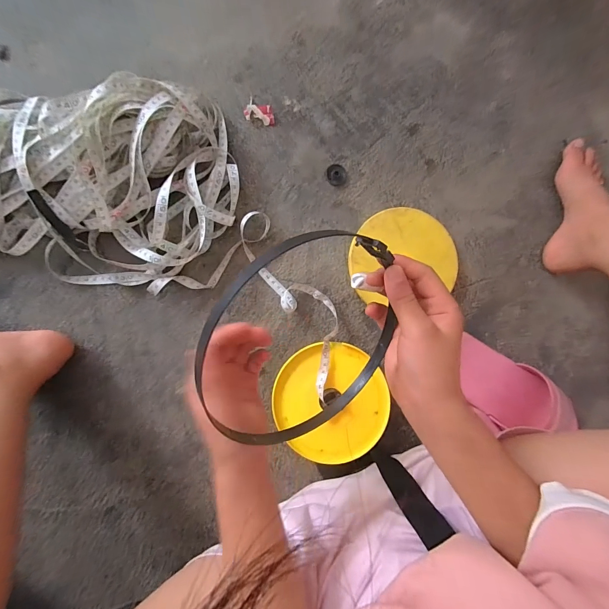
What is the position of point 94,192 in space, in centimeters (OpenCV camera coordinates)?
(-22.4, -12.0, 32.9)

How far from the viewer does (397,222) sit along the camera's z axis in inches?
16.42

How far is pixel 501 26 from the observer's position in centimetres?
46.3

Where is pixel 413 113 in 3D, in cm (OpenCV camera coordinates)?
(15.3, -26.8, 43.3)

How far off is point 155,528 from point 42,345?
10.54 inches

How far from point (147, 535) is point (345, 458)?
0.269 meters

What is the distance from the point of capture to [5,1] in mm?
394

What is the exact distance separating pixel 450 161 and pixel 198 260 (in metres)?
0.380

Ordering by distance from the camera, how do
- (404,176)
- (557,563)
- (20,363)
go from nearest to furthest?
1. (557,563)
2. (20,363)
3. (404,176)

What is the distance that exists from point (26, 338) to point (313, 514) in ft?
1.213

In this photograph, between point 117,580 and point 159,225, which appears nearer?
point 159,225

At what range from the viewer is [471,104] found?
17.51 inches

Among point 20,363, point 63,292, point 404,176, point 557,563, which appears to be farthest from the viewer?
point 404,176

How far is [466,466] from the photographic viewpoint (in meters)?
0.208

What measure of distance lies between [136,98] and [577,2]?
2.121ft

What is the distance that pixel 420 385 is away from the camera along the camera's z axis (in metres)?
0.201

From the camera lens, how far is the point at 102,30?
15.57 inches

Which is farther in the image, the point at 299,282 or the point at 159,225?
the point at 299,282

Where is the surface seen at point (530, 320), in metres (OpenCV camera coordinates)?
(0.317, 0.023, 0.433)

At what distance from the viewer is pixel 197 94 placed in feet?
1.216

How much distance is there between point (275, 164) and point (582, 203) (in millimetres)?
407

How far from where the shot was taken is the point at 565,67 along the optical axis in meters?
0.463

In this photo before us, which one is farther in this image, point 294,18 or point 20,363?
point 294,18
